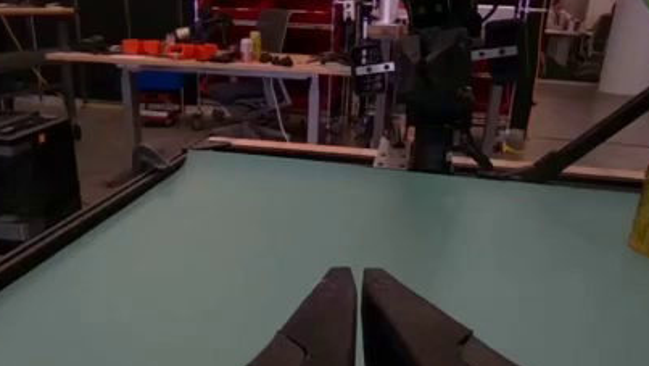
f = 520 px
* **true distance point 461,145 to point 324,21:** 3.67 m.
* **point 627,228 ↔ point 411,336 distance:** 0.64 m.
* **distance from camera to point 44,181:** 2.38 m.
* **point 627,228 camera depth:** 0.61 m.
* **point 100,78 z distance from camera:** 5.11 m.
